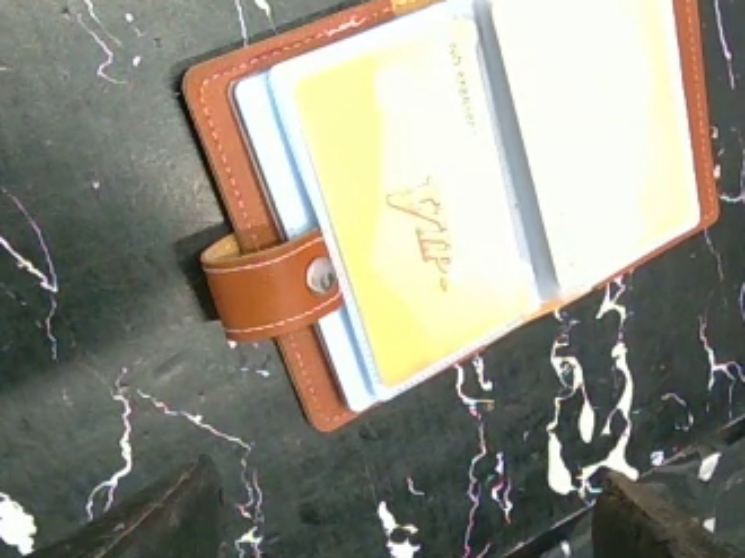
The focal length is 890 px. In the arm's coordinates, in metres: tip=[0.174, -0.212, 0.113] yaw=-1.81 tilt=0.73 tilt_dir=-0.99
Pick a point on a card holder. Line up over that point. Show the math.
Card holder: at (276, 285)
Going straight down, the gripper lands at: (226, 340)
Gap right in the image: about 0.011 m
Gap up in the image: about 0.014 m
Image right, in the arm's axes = (cos(yaw), sin(yaw)) = (cos(-1.81), sin(-1.81)) = (-0.237, -0.972)
Image up, in the arm's axes = (-sin(yaw), cos(yaw)) = (0.972, -0.237)
Move = gap right * image right + gap up * image up = 0.011 * (-0.237, -0.972) + 0.014 * (0.972, -0.237) = (0.011, -0.014) m
New position = tip + move = (0.174, -0.212) + (0.011, -0.014) = (0.185, -0.226) m
Length of the move = sqrt(0.011^2 + (-0.014)^2) = 0.018 m
Already lined up (within 0.02 m)? 0.018 < 0.02, so yes
